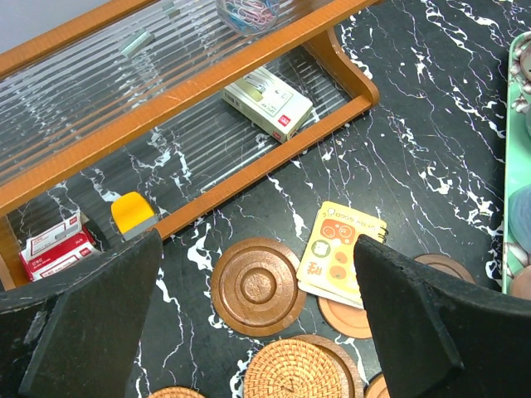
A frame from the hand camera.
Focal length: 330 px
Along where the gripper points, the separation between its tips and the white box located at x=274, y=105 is 269 millimeters.
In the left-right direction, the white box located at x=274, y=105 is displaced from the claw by 18 millimeters to the right.
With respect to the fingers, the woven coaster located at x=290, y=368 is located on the right.
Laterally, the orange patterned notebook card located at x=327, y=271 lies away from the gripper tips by 76 millimeters to the right.
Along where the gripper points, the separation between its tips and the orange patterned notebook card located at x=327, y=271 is 90 millimeters.
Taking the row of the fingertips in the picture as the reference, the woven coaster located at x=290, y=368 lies below it.
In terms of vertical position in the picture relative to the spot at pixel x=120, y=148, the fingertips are further down.
